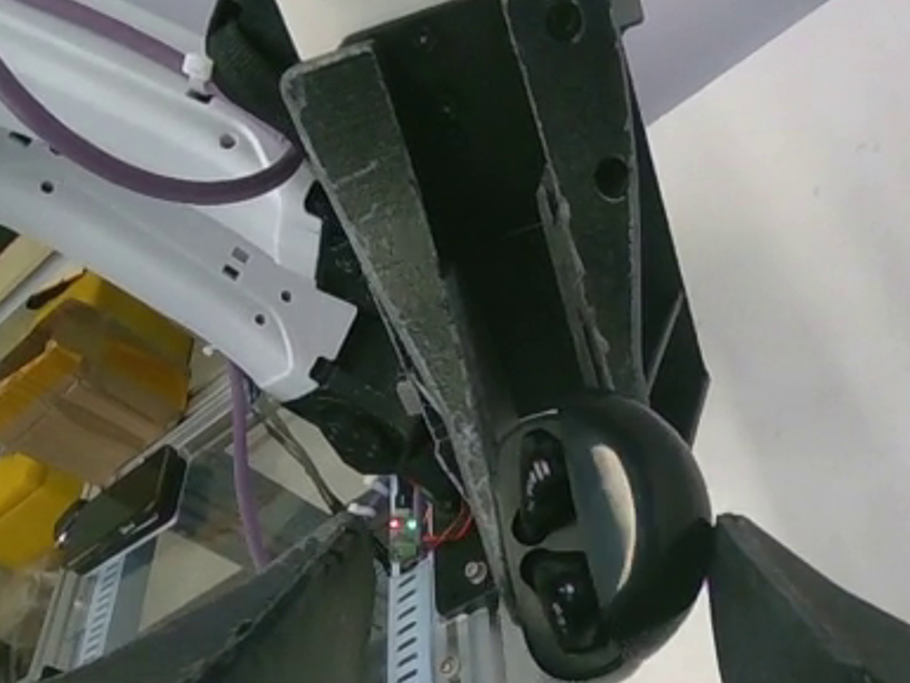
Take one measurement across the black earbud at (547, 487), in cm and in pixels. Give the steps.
True size ≈ 1.8 cm
Edge pixels: (542, 539), (553, 438)
Size in the image = √((553 - 542)² + (539 - 438)²) = 102 px
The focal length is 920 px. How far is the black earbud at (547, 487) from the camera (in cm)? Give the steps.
Distance = focal length × true size / size in the image = 920 × 1.8 / 102 = 16.2 cm
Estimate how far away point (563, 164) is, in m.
0.187
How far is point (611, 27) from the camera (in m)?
0.184
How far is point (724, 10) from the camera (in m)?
0.710
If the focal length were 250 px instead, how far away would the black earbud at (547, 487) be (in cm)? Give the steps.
Distance = focal length × true size / size in the image = 250 × 1.8 / 102 = 4.4 cm
